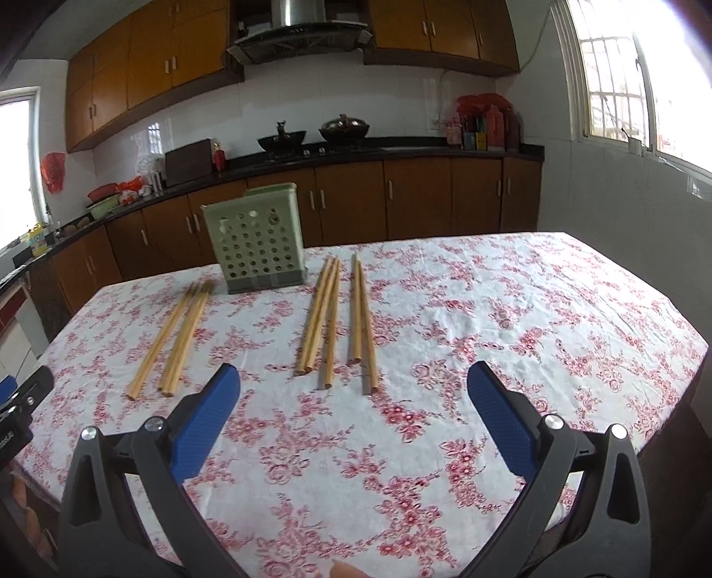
(1) what depth is the point at (x=517, y=442) at
Solution: 6.4 cm.
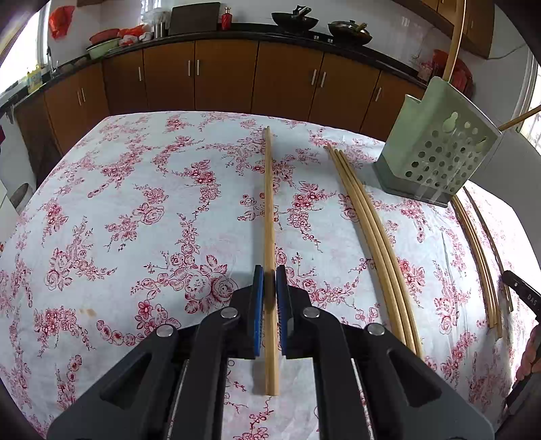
(2) what depth is the point at (x=424, y=104) at
Solution: 12.9 cm.
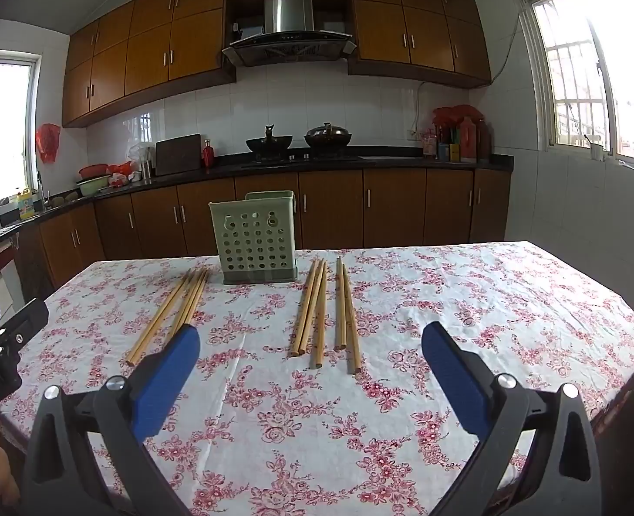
(3) what depth is the point at (x=322, y=148) at
Solution: 162.5 cm.
